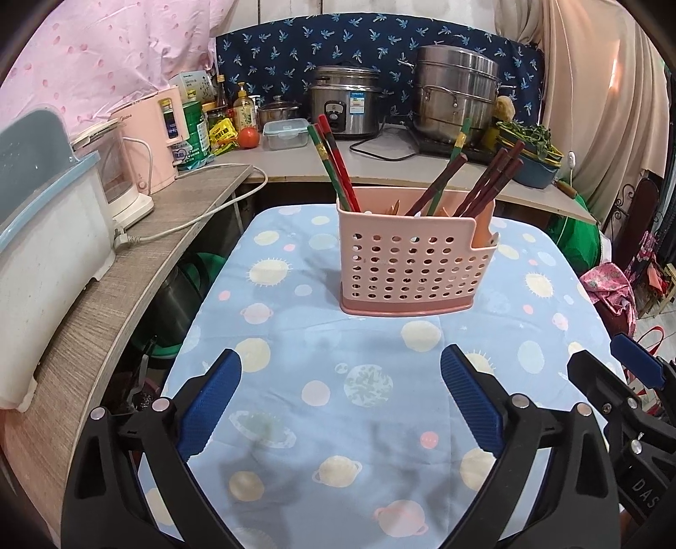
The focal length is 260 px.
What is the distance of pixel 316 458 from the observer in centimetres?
20.3

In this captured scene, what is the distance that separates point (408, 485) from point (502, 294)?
0.298m

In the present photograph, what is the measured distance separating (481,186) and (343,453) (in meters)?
0.295

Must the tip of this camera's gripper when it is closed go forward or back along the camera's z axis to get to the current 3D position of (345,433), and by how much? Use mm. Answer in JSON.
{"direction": "forward", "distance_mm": 92}

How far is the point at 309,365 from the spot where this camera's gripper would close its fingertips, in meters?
0.167

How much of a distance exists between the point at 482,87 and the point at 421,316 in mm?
705

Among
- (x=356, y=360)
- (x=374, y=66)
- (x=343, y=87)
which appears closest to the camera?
(x=356, y=360)

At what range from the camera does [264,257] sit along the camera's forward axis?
16.51 inches

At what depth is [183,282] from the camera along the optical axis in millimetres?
515

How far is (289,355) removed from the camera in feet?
0.945

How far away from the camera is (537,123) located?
2.377ft

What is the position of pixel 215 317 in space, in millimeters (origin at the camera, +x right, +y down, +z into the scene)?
(-171, 60, 327)

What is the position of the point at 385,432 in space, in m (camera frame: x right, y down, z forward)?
(0.047, 0.158, 0.221)

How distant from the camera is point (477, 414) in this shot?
0.074 m

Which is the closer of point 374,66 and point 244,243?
point 244,243

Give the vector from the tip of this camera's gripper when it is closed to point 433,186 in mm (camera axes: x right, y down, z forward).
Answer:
(79, -108, 68)

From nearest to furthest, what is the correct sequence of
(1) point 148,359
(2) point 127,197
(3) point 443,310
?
(3) point 443,310 < (2) point 127,197 < (1) point 148,359

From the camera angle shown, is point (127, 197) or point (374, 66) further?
point (374, 66)

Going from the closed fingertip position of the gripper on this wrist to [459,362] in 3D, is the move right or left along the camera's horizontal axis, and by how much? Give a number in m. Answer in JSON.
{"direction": "right", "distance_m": 0.050}

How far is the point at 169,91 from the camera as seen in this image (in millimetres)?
392

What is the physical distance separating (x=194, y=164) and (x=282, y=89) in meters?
0.596

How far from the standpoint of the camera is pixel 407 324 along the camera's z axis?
1.039 ft

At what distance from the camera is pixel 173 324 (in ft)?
1.586

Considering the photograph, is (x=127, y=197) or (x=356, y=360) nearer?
(x=356, y=360)

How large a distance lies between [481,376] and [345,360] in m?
0.214

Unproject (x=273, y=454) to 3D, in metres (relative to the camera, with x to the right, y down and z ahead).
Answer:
(-0.064, 0.177, 0.203)

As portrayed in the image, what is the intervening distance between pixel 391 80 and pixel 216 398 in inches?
46.36
